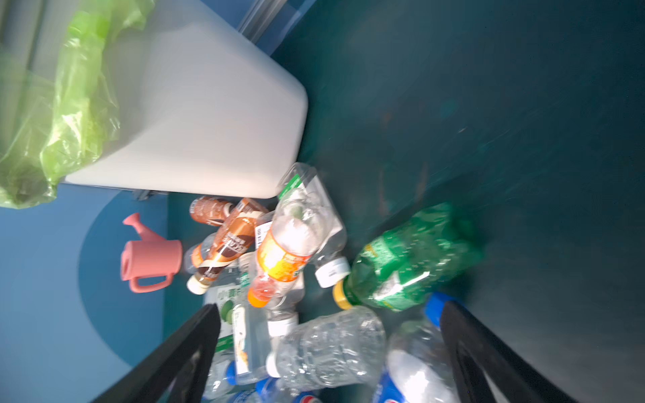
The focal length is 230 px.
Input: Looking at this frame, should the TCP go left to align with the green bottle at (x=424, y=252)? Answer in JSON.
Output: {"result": false}
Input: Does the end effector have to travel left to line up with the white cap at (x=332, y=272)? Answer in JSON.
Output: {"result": false}
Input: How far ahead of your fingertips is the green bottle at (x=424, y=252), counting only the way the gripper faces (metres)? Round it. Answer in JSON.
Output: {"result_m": 0.08}
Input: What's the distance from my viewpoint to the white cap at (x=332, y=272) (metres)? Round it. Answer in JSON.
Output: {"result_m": 0.26}
